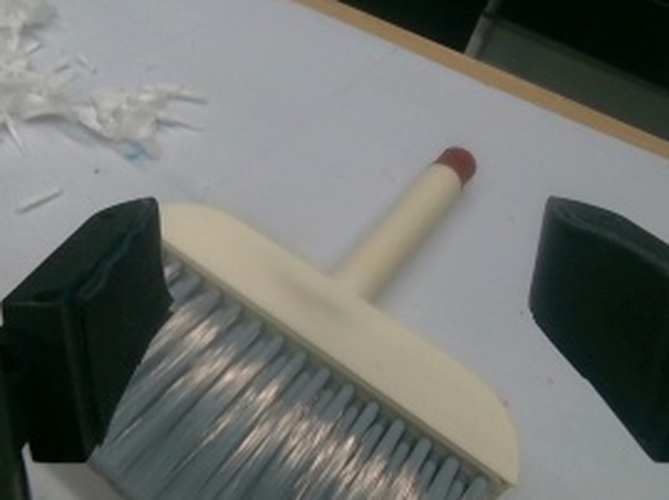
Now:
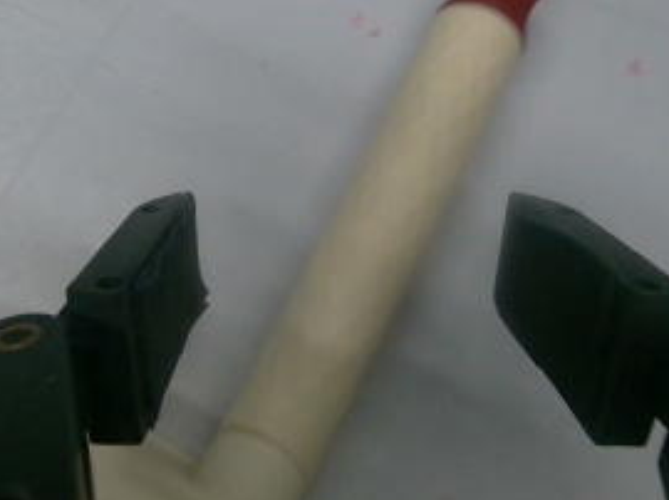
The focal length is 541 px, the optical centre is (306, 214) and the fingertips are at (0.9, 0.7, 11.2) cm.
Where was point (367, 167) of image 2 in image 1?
[393, 212]
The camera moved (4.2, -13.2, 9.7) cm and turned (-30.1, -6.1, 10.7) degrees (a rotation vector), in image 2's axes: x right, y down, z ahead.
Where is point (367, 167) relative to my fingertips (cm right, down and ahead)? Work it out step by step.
In image 1: (393, 212)
Lens distortion: small
Without the rotation = (393, 212) rotated by (30.1, 6.1, -10.7) degrees = (442, -133)
Disparity in y = -133 - 167 = -300 px
Pixels from centre = -133 - 214 = -347 px
Depth = (focal length · move down - pixels from centre · move ahead) / disparity = (541 · (-13.2) - (-347) · 9.7) / (-300) = (-7141.2 - (-3365.9)) / (-300) = -3775.3 / (-300) = 12.6 cm
Right of the camera = (x - centre x) · depth / focal length = (367 - 306) · 12.6 / 541 = 1.4 cm
Down from the camera = (y - centre y) · depth / focal length = (167 - 214) · 12.6 / 541 = -1.1 cm
From the fingertips = (right, down, depth) - fingertips = (1.4, -1.1, 12.6) - (0.9, 0.7, 11.2) = (0.5, -1.8, 1.4) cm
If I closed now, would that point be between the fingertips? no
